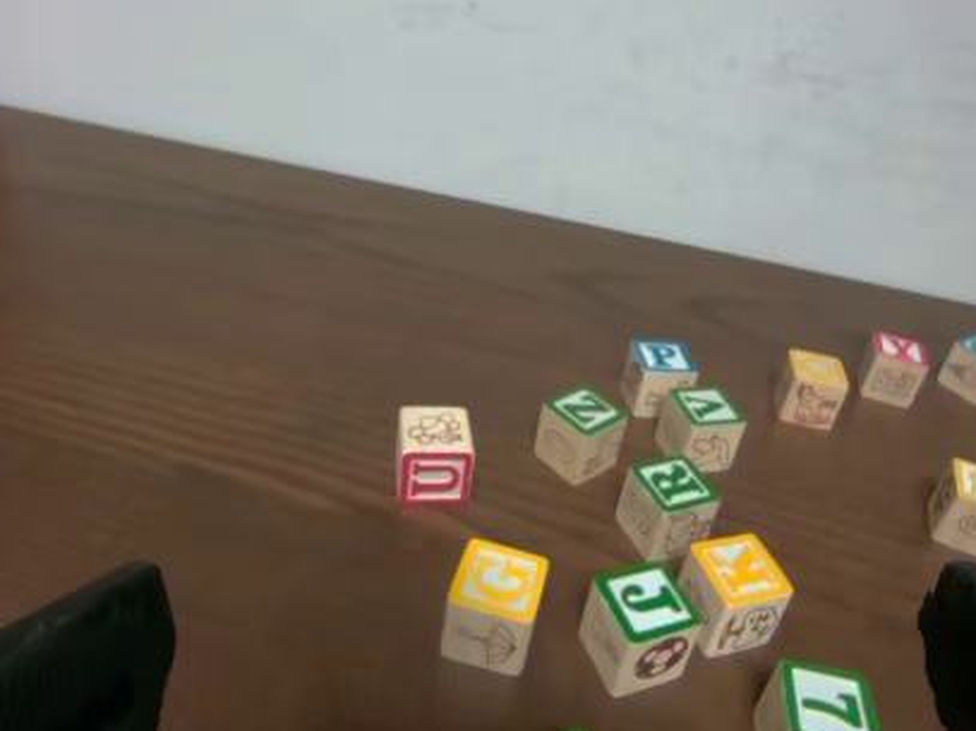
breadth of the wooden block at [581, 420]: 1.7 inches
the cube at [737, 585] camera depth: 11.2 inches
